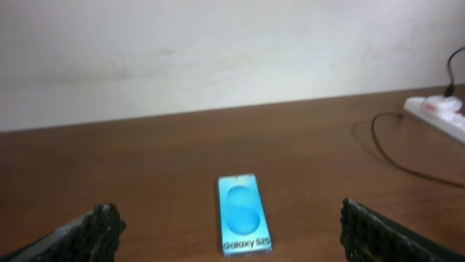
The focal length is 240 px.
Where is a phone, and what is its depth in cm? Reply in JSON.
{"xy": [245, 239], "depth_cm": 32.4}
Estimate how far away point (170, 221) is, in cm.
36.2
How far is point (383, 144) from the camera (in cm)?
50.8
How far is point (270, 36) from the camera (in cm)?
59.7
